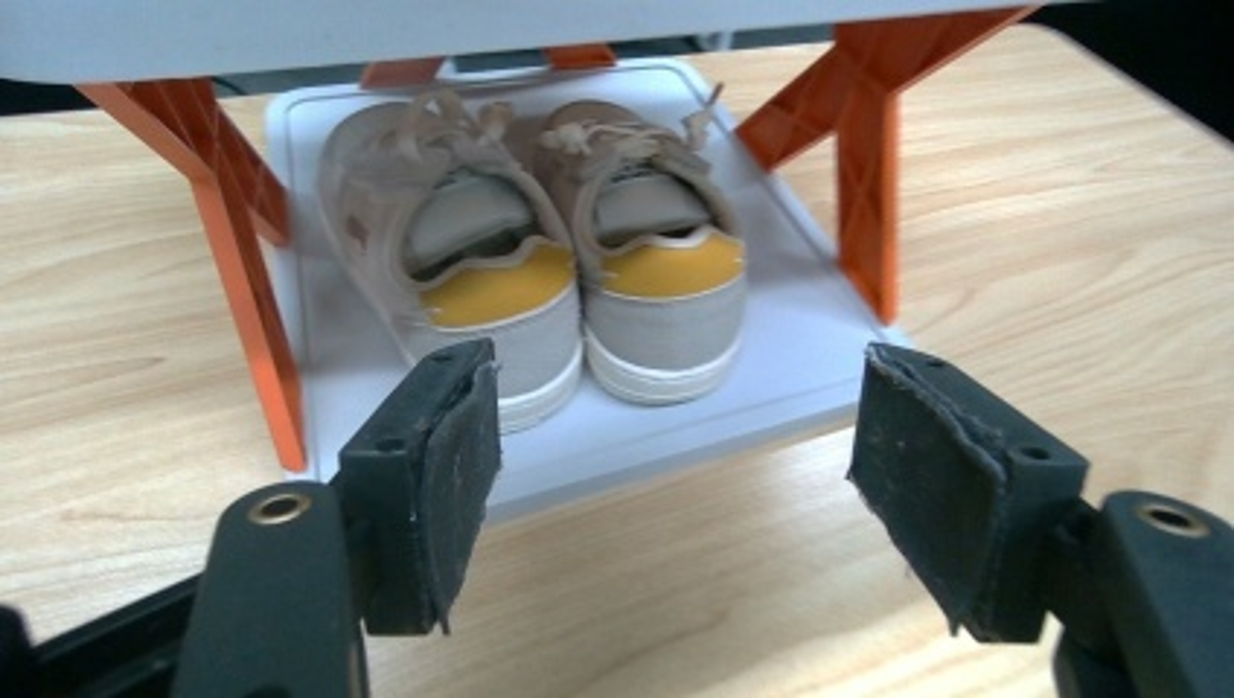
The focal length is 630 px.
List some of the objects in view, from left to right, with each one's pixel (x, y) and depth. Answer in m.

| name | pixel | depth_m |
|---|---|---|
| white orange shoe rack | [149, 65] | 0.081 |
| beige shoe | [423, 202] | 0.204 |
| beige shoe | [659, 248] | 0.192 |

